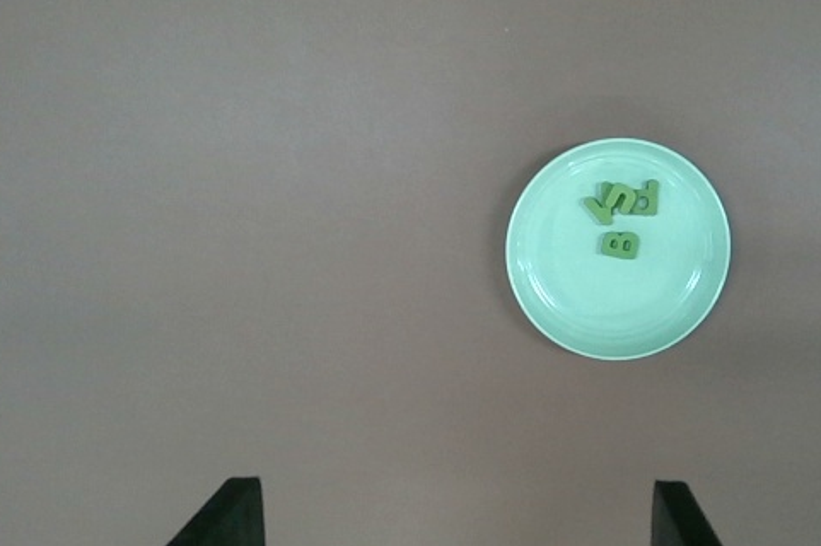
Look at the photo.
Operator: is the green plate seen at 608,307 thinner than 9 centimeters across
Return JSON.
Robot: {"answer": false}
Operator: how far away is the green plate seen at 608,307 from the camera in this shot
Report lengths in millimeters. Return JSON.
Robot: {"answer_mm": 619}
